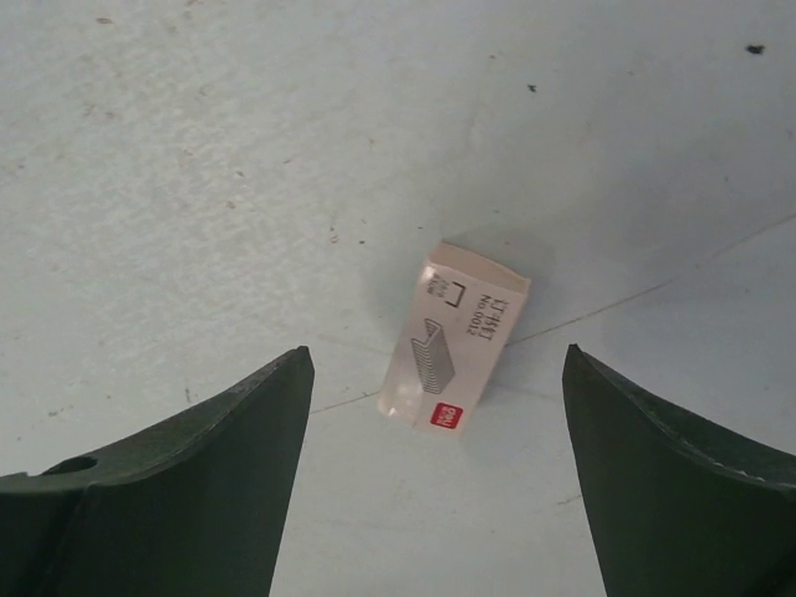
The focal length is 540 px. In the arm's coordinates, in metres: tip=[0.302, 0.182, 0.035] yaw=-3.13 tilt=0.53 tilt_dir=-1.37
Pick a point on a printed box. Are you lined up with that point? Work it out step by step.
Printed box: pixel (458, 337)
Where the gripper would land: (437, 348)
Offset right in the image ≈ 0.006 m
Offset up in the image ≈ 0.004 m
Image right, in the arm's axes = (cos(yaw), sin(yaw)) = (cos(-3.13), sin(-3.13)) = (-1.000, -0.012)
Image up, in the arm's axes = (-sin(yaw), cos(yaw)) = (0.012, -1.000)
Move = offset right * image right + offset up * image up = 0.006 * (-1.000, -0.012) + 0.004 * (0.012, -1.000) = (-0.006, -0.004) m
New position = tip + move = (0.302, 0.182) + (-0.006, -0.004) = (0.296, 0.178) m
Length of the move = sqrt((-0.006)^2 + (-0.004)^2) = 0.007 m
Lined up (within 0.02 m)? 0.007 < 0.02, so yes
